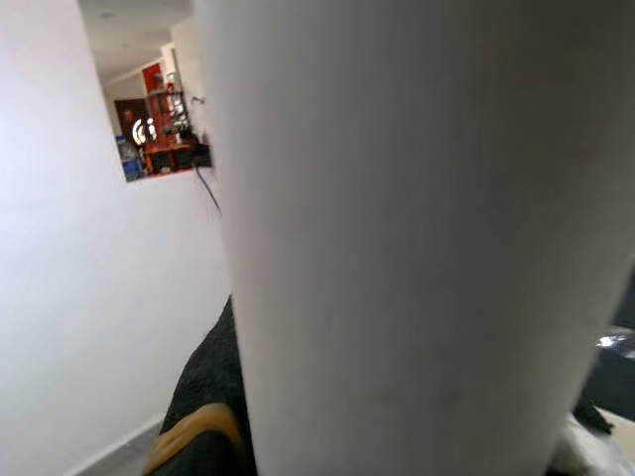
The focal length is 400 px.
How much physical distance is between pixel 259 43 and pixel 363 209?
0.076ft

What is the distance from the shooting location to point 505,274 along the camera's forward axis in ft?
0.16

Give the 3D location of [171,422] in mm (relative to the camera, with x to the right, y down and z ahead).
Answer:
(-24, 31, 65)

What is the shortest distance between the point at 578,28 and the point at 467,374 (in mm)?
43

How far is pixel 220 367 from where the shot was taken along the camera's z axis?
7.0cm

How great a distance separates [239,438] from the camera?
65 mm

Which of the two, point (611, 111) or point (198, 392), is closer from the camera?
point (611, 111)

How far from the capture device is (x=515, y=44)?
41 mm

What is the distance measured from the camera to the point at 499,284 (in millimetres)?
49

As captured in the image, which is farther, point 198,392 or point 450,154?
point 198,392

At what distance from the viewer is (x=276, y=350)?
0.06 m

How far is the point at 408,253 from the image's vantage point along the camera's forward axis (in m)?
0.05

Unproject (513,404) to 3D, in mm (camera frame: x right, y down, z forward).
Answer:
(28, 25, 57)

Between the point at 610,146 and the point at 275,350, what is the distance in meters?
0.05

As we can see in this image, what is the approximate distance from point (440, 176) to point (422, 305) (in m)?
0.02

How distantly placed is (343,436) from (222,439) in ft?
0.06

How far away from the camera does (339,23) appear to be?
42mm

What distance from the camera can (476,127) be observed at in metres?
0.04

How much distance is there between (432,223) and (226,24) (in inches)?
1.37

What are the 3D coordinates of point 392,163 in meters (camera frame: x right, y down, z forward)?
(0.008, -0.008, 0.045)
